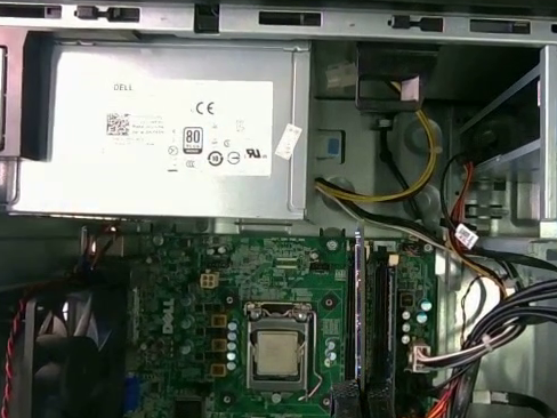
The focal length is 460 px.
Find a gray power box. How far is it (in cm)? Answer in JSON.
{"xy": [168, 129], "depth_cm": 20.3}
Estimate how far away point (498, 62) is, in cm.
22.6
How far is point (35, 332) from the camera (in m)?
0.203
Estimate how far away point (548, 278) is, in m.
0.319
